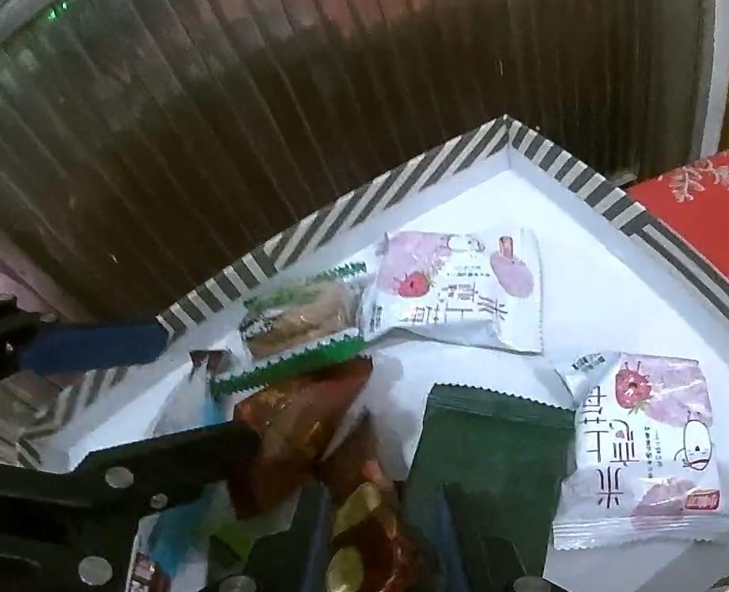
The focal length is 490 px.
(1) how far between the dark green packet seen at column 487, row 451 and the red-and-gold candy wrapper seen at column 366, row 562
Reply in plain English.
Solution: The distance is about 5.3 cm.
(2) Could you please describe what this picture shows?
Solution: A dark gripper reaches over a white box with a striped rim that holds an assortment of individually wrapped snacks.
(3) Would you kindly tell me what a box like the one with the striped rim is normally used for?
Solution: It is normally used for holding and storing things.
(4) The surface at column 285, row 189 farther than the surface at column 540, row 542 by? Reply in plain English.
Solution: Estimated 27.7 cm.
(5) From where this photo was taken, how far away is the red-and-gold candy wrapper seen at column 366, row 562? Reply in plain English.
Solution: It's 11.6 cm away.
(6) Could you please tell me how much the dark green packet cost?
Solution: I'm sorry, but I can't tell its price from the photo.
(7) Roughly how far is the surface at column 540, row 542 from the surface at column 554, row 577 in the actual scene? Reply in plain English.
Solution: About 2.8 cm.
